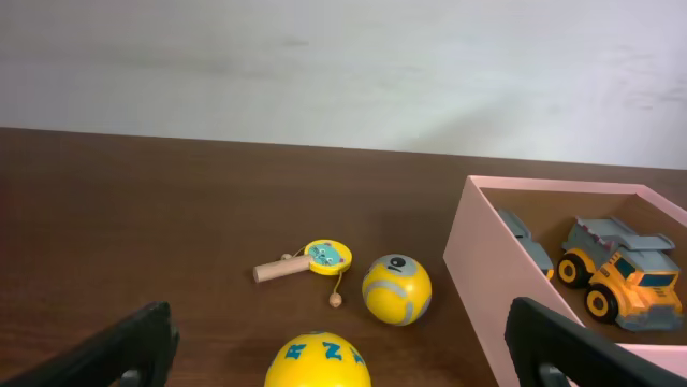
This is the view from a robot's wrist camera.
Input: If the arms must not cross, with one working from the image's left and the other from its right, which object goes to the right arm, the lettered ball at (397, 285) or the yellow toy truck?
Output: the yellow toy truck
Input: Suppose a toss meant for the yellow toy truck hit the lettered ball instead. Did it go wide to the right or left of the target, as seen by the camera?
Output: left
